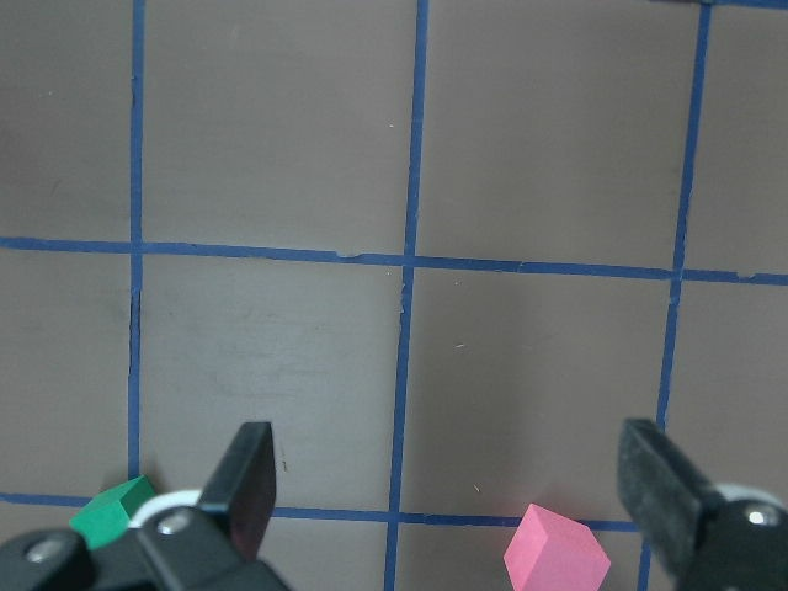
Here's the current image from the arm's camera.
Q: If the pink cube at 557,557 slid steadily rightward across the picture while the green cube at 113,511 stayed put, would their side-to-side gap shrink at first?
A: no
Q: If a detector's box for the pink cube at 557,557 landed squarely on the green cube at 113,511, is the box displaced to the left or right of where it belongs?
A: left
